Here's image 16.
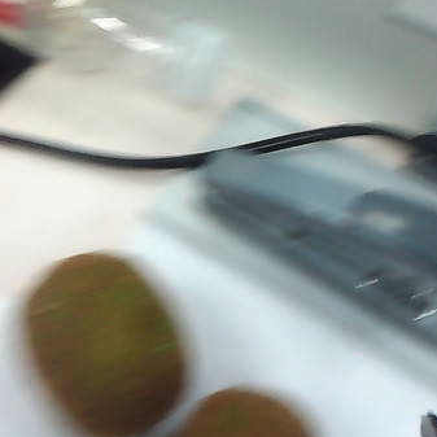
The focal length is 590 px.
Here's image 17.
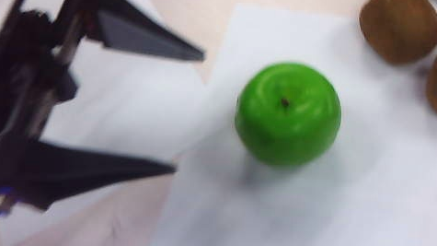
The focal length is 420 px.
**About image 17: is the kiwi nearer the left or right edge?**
right

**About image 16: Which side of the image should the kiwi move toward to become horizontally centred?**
right

